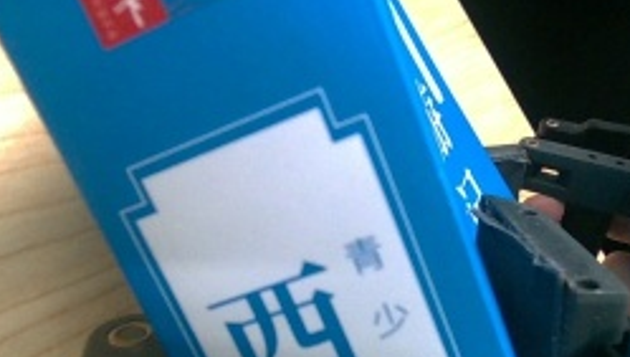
**Question:** Give me the range from the camera to the spot at pixel [535, 340]. Answer in centimetres.
**Answer:** 7.8

**Question:** Distance of the spot at pixel [388, 315] from the lens, in centimetres?
**Answer:** 6.0

**Question:** Which lies at a shorter distance from the camera: the spot at pixel [6, 322] or the spot at pixel [168, 332]?
**Answer:** spot at pixel [168, 332]

**Question:** Distance of the spot at pixel [6, 322] relative to the spot at pixel [535, 340], in centimetres?
**Answer:** 9.8

